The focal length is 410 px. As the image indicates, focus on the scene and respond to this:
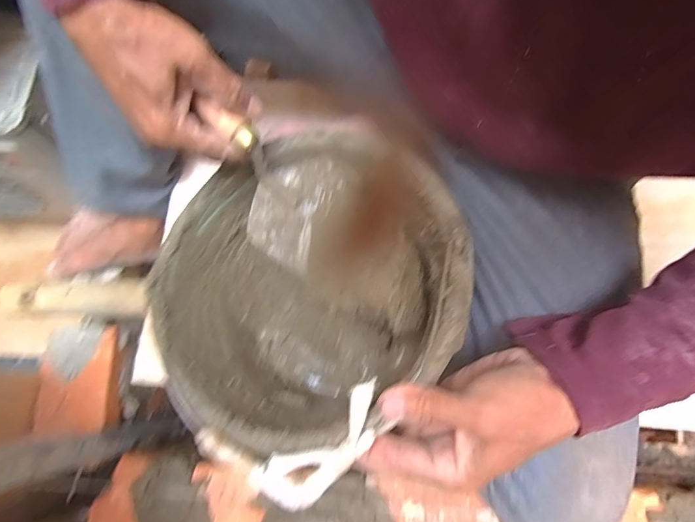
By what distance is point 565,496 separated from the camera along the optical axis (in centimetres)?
30.3

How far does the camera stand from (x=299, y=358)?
0.41 meters

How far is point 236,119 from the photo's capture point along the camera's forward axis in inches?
11.89

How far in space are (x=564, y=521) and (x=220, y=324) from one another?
316 mm

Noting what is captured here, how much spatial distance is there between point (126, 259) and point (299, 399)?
0.38 m

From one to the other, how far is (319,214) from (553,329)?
19.9 cm

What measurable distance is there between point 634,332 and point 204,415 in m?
0.28

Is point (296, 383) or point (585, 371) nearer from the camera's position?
point (585, 371)

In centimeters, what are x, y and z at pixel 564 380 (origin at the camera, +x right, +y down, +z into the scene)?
(12.8, 7.1, 24.1)

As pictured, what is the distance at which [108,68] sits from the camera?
0.839 feet

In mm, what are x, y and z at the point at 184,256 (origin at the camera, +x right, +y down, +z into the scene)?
(-140, -4, 346)

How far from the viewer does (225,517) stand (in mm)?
515

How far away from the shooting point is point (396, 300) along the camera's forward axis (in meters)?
0.28

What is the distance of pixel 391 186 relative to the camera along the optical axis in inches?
13.27

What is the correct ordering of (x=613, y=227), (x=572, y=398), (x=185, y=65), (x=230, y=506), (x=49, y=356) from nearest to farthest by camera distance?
(x=572, y=398) < (x=185, y=65) < (x=613, y=227) < (x=230, y=506) < (x=49, y=356)

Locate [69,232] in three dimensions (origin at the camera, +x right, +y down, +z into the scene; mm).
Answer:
(-419, -42, 607)

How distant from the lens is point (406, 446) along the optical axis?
0.838ft

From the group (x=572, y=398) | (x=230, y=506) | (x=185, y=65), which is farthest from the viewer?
(x=230, y=506)

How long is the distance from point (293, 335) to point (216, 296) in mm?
92

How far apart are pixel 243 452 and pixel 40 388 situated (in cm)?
47.8

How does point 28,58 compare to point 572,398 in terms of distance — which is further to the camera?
point 28,58

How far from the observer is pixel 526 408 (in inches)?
8.89

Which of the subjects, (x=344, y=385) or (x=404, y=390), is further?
(x=344, y=385)
